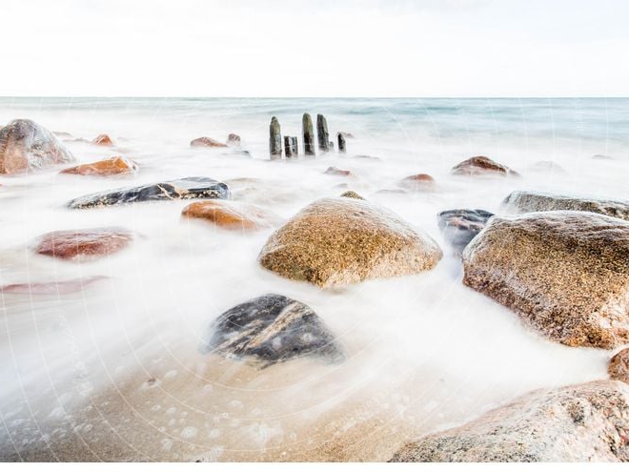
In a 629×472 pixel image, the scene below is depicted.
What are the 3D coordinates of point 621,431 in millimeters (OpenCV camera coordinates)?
(1162, 740, 1499)

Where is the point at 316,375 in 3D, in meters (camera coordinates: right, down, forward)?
(0.01, 0.68, 1.89)

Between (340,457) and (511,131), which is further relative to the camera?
(511,131)

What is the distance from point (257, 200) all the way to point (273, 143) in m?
2.23

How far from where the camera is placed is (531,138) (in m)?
8.33

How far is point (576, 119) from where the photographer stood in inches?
378

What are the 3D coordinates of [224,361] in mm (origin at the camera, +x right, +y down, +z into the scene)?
(-460, 638, 1937)

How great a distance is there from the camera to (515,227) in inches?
105

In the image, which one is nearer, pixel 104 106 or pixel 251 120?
pixel 251 120

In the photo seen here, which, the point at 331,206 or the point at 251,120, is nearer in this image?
the point at 331,206

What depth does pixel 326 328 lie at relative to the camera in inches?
84.2

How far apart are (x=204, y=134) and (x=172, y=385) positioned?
299 inches

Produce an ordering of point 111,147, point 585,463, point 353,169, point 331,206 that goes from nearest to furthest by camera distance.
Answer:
point 585,463 → point 331,206 → point 353,169 → point 111,147

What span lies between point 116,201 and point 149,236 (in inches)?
39.5

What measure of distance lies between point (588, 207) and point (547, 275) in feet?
4.01

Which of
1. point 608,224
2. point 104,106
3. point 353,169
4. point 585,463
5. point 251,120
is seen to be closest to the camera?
point 585,463

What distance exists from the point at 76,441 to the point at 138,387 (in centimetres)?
31

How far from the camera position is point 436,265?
2975 mm

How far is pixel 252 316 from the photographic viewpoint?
2135 millimetres

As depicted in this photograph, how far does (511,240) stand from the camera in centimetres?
259

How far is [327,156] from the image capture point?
686 centimetres

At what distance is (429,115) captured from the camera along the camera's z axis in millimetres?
10779

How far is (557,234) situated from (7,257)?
3.97m
